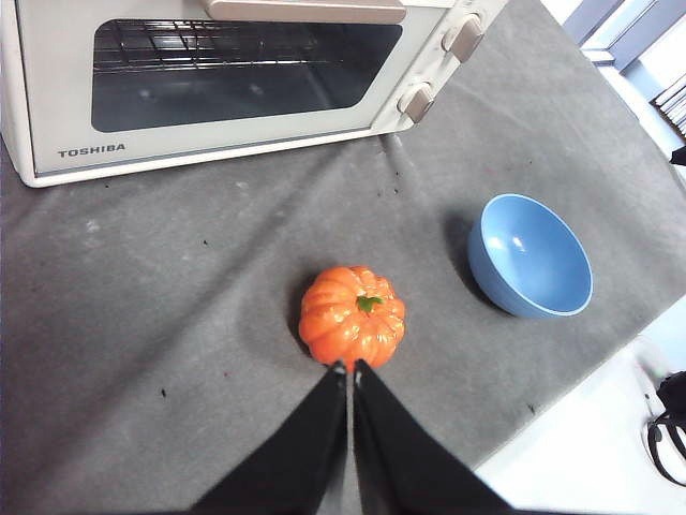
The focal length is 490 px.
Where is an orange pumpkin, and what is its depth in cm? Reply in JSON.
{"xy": [351, 315], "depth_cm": 35.1}
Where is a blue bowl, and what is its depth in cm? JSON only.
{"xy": [530, 263], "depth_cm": 53.0}
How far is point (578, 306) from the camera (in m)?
0.460
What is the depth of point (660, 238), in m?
0.708
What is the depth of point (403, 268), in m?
0.463
